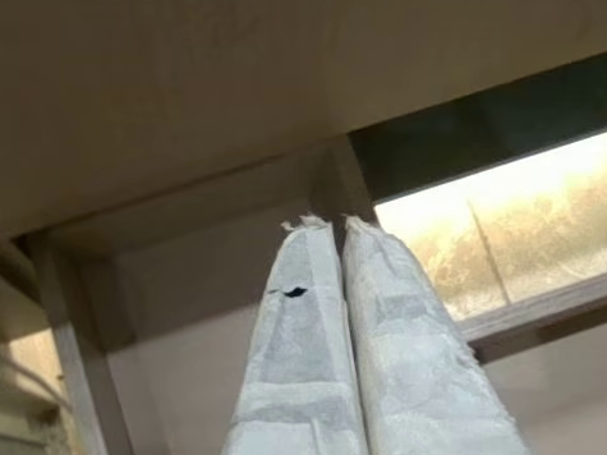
Give the 3D distance separating point [594, 164] and point [96, 64].
A) 62.0 centimetres
B) 98.3 centimetres

A

depth of point [594, 164]
A) 22.9 centimetres
B) 88.8 centimetres
C) 174.8 centimetres
D) 45.1 centimetres

B

Estimate depth: point [224, 77].
A) 94.8 centimetres
B) 48.7 centimetres

B

Work out how far point [166, 435] is from point [368, 73].
A) 18.9 centimetres
B) 38.7 centimetres

B

Point [251, 17] closer than point [166, 435]?
A) No
B) Yes

B

how far is it point [224, 77] to point [251, 17]
A) 6.1 centimetres
B) 3.1 centimetres
C) 11.9 centimetres

A

From this vantage point, how far off is point [486, 139]?
A) 160.6 centimetres
B) 523.0 centimetres
C) 89.0 centimetres
D) 289.8 centimetres

C

